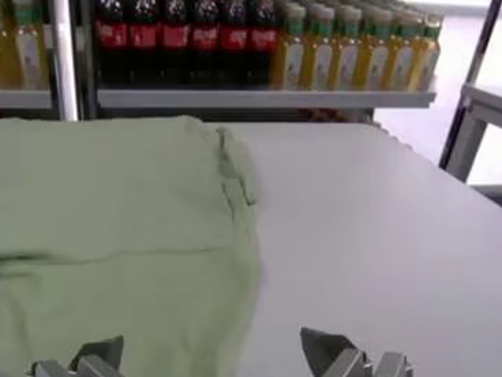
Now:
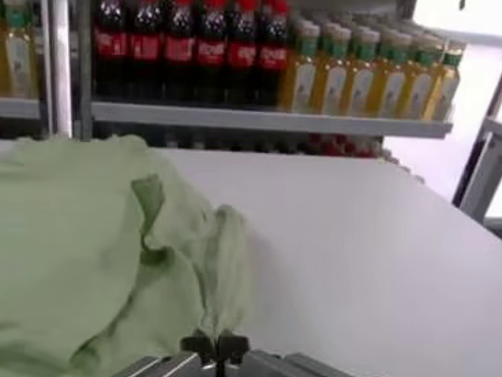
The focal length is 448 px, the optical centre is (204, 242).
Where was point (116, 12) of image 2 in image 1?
[116, 5]
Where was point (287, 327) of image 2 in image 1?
[277, 244]
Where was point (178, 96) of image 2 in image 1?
[176, 80]
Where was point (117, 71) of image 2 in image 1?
[120, 60]
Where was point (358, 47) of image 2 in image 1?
[342, 25]
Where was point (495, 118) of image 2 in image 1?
[473, 84]
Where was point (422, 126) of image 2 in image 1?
[407, 96]
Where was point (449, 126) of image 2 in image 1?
[433, 95]
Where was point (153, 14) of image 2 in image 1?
[150, 5]
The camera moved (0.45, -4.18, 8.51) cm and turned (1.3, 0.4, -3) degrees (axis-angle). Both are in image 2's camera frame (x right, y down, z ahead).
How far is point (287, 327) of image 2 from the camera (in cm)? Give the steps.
Same point in image 1: (277, 244)
Lens distortion: small
With the camera's turn undone = (277, 244) rotated by (-1.3, -0.4, 3) degrees = (273, 258)
Shift in y = 258 - 327 = -69 px
Pixels from centre = 258 - 242 = 16 px
Depth = (focal length * move down - pixels from centre * move ahead) / shift = (448 * (-4.18) - 16 * 8.51) / (-69) = (-1872.64 - 136.16) / (-69) = -2008.8 / (-69) = 29.1 cm
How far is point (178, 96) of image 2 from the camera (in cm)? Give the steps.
Same point in image 1: (176, 80)
Lens distortion: small
With the camera's turn undone = (176, 80) rotated by (-1.3, -0.4, 3) degrees = (181, 90)
Shift in y = 90 - 96 = -6 px, too small to triangulate
Depth by eye ~ 102.3 cm
